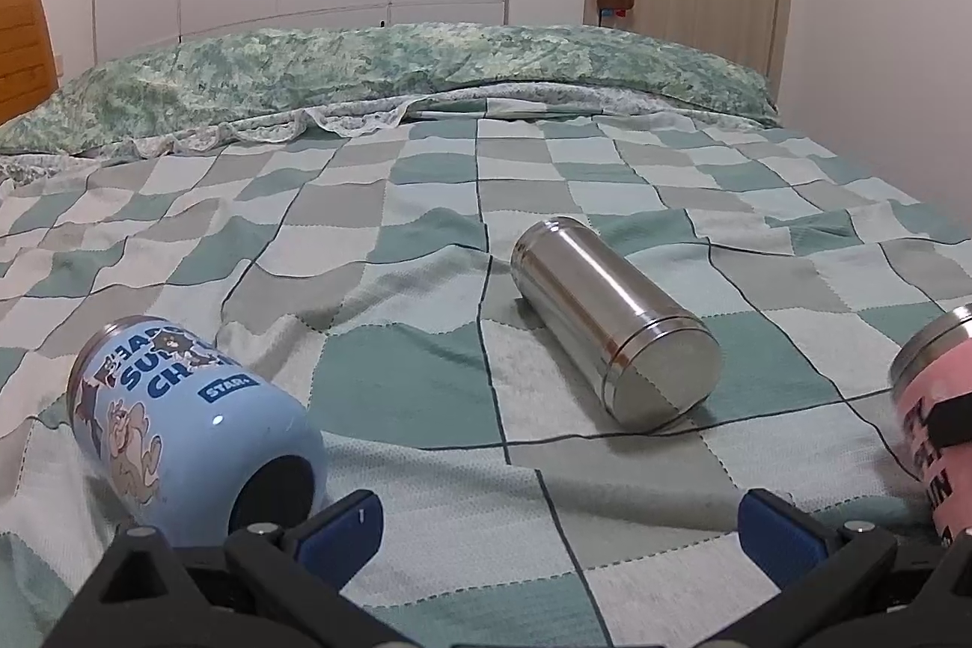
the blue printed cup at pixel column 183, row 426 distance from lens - 15.7 centimeters.
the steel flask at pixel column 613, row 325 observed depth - 27.4 centimeters.
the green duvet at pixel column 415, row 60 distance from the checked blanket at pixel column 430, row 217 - 58.4 centimeters.
